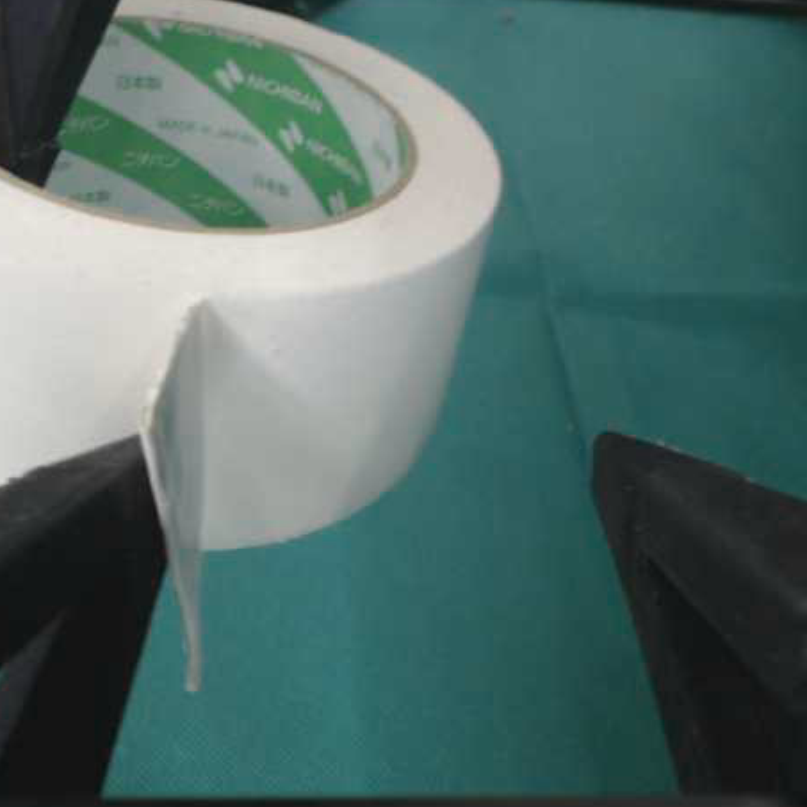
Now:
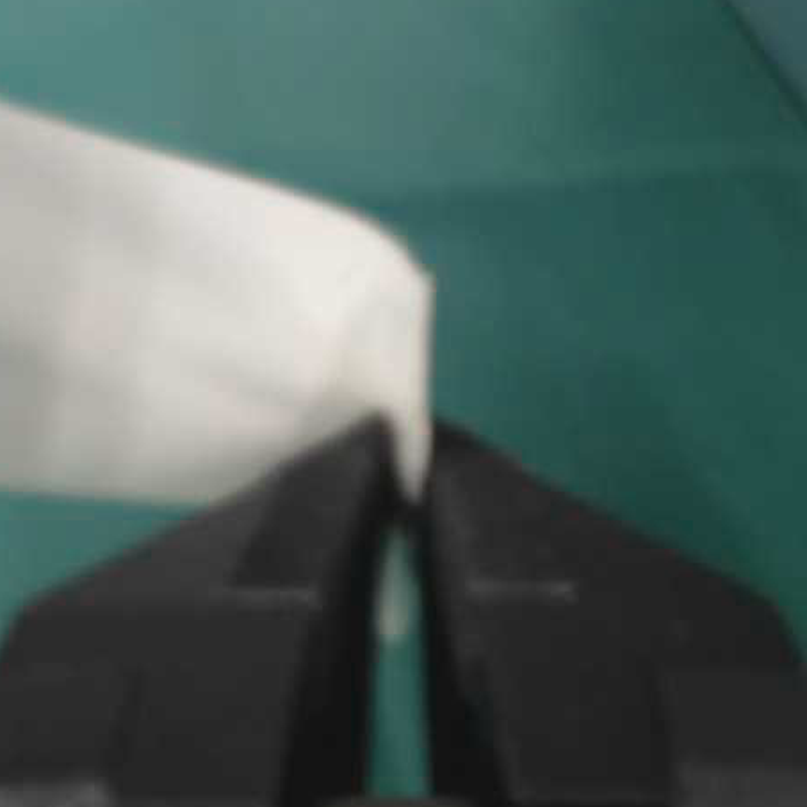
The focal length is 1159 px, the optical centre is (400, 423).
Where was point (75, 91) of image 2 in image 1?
hidden
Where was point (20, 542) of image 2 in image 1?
[391, 578]
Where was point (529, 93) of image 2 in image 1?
[797, 266]
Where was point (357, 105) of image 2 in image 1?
[651, 261]
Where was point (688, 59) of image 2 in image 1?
out of view
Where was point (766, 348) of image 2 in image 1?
out of view
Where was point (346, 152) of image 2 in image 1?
[642, 299]
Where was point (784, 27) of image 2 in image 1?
out of view
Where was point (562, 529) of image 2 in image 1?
on the gripper
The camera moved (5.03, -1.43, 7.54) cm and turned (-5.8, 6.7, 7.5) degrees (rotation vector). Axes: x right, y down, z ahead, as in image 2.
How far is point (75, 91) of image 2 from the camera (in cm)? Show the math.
In image 1: hidden, so can't triangulate
Depth by eye: about 39.0 cm
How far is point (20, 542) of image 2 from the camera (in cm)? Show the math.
In image 1: (391, 578)
Lens distortion: small
Corrected for the turn = (391, 578) rotated by (5.8, -6.7, -7.5) degrees = (268, 469)
Parallax in x = 268 - 20 = 248 px
Pixels from centre = 268 - 400 = -132 px
Depth = (focal length * move right - pixels from centre * move ahead) / parallax = (1159 * 5.03 - (-132) * 7.54) / 248 = (5829.77 - (-995.28)) / 248 = 6825.05 / 248 = 27.5 cm
